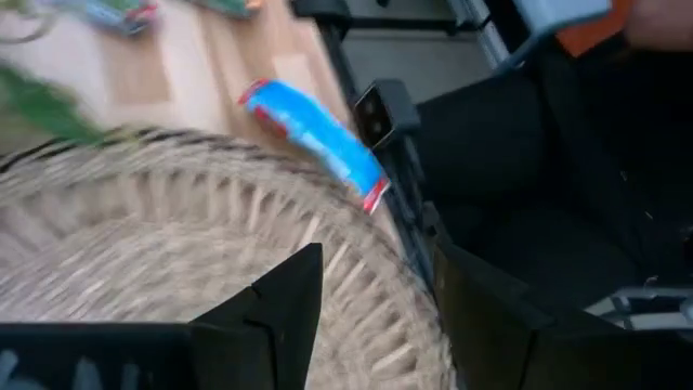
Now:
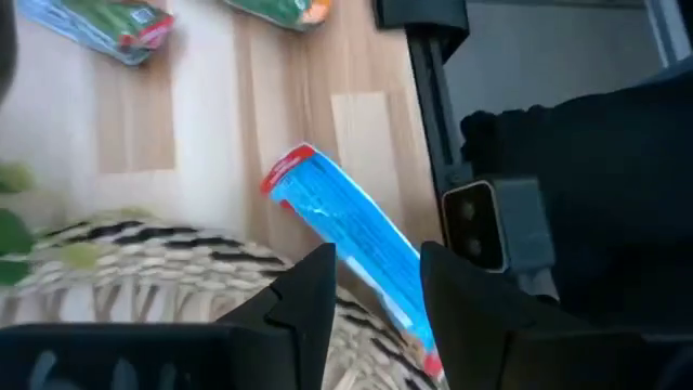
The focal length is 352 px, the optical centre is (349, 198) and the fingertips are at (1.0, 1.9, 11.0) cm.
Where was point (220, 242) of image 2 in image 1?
[215, 139]
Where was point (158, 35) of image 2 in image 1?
[148, 14]
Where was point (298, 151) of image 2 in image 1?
[260, 79]
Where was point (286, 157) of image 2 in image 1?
[251, 86]
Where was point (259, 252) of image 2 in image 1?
[243, 144]
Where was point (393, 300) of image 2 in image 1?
[335, 157]
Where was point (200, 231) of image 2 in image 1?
[200, 134]
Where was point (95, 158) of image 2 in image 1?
[110, 94]
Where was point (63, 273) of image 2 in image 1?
[108, 163]
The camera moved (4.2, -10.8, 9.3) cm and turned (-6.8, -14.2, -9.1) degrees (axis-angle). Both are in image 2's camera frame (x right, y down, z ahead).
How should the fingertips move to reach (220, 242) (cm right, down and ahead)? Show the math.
Match in image 1: (215, 139)
Lens distortion: small
Without the rotation = (215, 139) rotated by (6.8, 14.2, 9.1) degrees = (319, 86)
Shift in y = 86 − 242 = -156 px
Pixels from centre = 86 − 198 = -112 px
Depth = (focal length × move down − pixels from centre × move ahead) ÷ shift = (352 × (-10.8) − (-112) × 9.3) ÷ (-156) = (-3801.6 − (-1041.6)) ÷ (-156) = -2760 ÷ (-156) = 17.7 cm
Right of the camera = (x − centre x) × depth ÷ focal length = (220 − 349) × 17.7 ÷ 352 = -6.5 cm
Down from the camera = (y − centre y) × depth ÷ focal length = (242 − 198) × 17.7 ÷ 352 = 2.2 cm
From the fingertips = (right, down, depth) − fingertips = (-6.5, 2.2, 17.7) − (1.0, 1.9, 11.0) = (-7.5, 0.3, 6.7) cm
If I closed now, would that point be between the fingertips? no
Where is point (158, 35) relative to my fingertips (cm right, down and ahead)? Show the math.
Match in image 1: (148, 14)
Lens distortion: small
Without the rotation = (148, 14) rotated by (6.8, 14.2, 9.1) degrees = (274, -45)
Shift in x = 274 − 158 = 116 px
Pixels from centre = 274 − 349 = -75 px
Depth = (focal length × move right − pixels from centre × move ahead) ÷ shift = (352 × 4.2 − (-75) × 9.3) ÷ 116 = (1478.4 − (-697.5)) ÷ 116 = 2175.9 ÷ 116 = 18.8 cm
Right of the camera ≈ -10.3 cm
Down from the camera ≈ -8.9 cm
From the fingertips = (right, down, depth) − fingertips = (-10.3, -8.9, 18.8) − (1.0, 1.9, 11.0) = (-11.3, -10.8, 7.8) cm
If I closed now, would that point be between the fingertips? no
